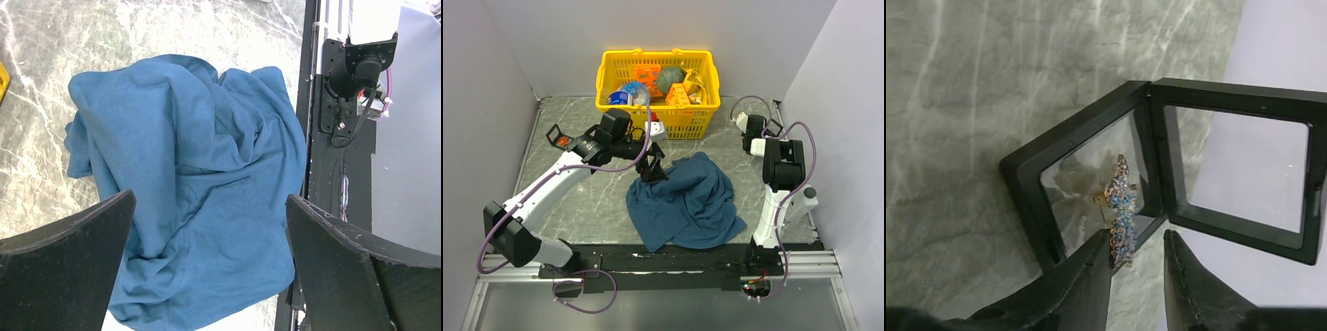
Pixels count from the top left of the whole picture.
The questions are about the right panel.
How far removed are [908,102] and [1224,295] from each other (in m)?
0.087

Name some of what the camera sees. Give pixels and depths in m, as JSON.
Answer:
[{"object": "open black display box", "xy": [1035, 186], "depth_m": 0.130}, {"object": "small glittery brooch", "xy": [1121, 207], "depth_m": 0.161}]

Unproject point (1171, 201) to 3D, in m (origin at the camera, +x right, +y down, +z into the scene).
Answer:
(0.030, 0.016, 0.183)

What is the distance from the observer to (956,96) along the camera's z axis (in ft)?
0.374

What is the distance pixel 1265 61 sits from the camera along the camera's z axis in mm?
261

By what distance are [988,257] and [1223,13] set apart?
0.167 m

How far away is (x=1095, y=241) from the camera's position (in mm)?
128

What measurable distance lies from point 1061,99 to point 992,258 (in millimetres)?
57

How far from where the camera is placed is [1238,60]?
27.2 cm

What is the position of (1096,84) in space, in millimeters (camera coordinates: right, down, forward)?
(-4, -30, 153)

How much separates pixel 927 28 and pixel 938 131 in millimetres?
25

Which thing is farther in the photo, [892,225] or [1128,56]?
[1128,56]

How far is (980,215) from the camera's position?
127mm

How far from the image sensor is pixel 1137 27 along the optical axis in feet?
0.534

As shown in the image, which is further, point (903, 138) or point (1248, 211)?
point (1248, 211)

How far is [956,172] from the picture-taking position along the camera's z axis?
11.8 centimetres

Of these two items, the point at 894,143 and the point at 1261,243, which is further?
the point at 1261,243

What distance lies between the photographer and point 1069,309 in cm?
8.0
